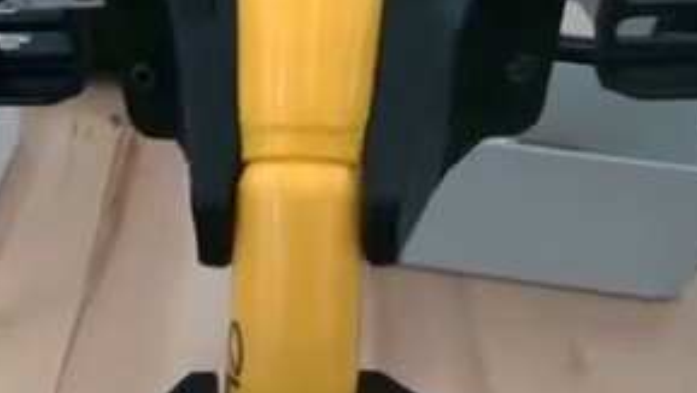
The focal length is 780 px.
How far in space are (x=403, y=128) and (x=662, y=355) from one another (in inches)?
12.75

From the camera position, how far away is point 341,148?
0.335ft

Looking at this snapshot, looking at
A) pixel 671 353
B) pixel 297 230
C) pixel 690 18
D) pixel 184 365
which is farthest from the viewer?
pixel 671 353

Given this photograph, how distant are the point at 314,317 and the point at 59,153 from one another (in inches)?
15.04

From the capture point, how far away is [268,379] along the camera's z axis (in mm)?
95

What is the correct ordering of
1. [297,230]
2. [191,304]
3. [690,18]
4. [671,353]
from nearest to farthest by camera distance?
[297,230] < [690,18] < [191,304] < [671,353]

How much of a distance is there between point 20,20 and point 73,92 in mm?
26

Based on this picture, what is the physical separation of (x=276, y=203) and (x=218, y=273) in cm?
28.9

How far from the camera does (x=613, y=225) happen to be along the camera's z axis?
38.1 centimetres

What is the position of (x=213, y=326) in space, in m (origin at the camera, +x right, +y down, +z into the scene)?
(-0.062, 0.059, 0.350)

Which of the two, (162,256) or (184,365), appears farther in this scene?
(162,256)

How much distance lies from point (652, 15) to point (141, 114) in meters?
0.106

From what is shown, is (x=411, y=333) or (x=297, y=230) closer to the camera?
(x=297, y=230)

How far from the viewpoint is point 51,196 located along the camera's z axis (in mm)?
407

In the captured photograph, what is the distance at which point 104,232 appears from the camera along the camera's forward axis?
39.0 centimetres

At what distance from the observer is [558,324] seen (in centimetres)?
39.1

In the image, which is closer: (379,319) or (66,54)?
(66,54)

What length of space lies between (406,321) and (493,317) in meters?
0.044

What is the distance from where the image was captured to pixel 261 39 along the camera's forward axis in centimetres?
10.3

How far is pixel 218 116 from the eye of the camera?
0.105m

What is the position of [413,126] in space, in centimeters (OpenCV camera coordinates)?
(0.8, -0.9, 10.5)

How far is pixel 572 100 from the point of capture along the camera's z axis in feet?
1.600

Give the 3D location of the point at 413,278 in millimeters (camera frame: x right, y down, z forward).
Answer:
(31, 42, 400)
